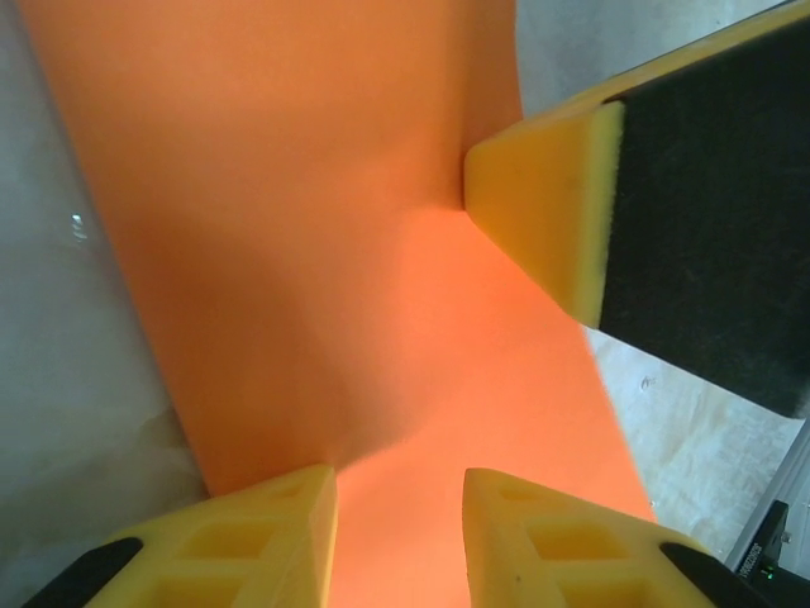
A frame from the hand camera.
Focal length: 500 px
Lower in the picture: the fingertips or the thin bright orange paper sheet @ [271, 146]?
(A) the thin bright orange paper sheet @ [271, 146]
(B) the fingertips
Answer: B
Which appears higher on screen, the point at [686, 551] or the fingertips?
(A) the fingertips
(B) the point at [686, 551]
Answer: A
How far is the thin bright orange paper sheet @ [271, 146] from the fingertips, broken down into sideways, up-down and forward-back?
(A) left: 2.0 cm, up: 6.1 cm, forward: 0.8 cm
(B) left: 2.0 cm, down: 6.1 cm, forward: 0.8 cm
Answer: A
